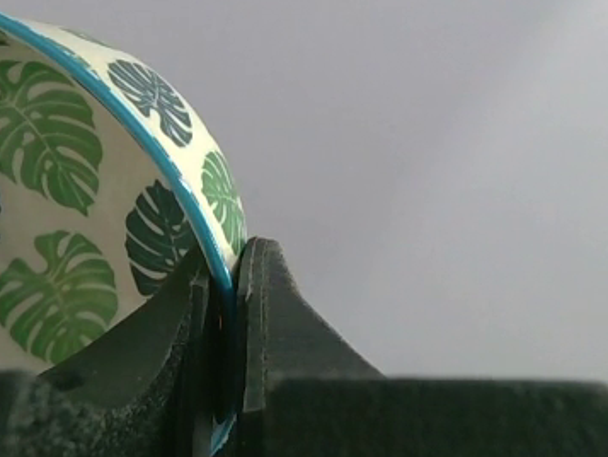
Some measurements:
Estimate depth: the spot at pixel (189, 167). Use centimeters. 12.2
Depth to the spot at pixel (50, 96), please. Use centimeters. 16.3
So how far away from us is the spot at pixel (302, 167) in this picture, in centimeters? 61.0
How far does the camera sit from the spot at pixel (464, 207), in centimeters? 63.4
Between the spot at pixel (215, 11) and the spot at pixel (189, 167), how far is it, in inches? 19.4
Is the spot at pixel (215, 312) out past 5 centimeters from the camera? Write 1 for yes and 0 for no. 1
